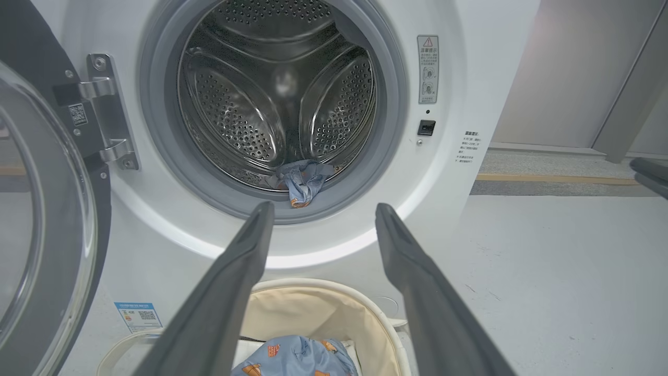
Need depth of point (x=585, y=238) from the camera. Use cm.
approx. 95.4 cm
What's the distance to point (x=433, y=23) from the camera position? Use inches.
approx. 11.4 in
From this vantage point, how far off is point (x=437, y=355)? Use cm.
approx. 5.6 cm
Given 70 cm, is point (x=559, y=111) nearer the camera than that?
no
